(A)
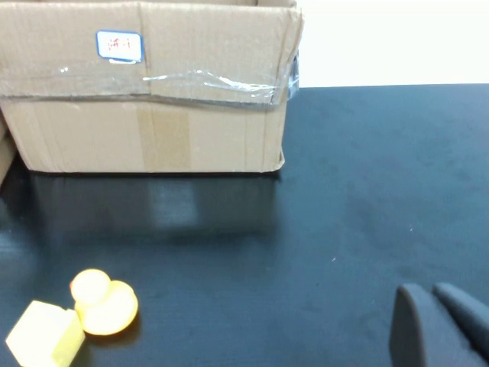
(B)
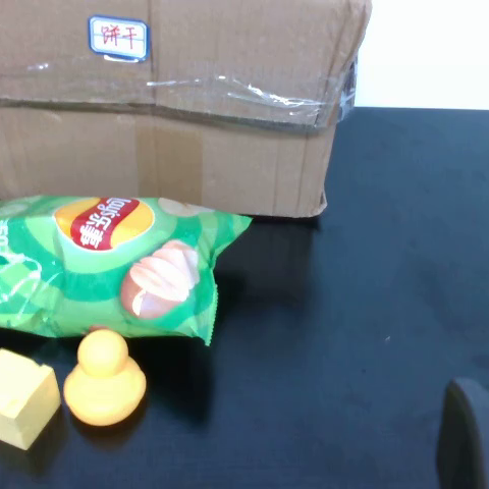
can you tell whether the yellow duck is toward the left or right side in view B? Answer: left
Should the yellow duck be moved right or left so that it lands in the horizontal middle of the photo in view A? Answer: right
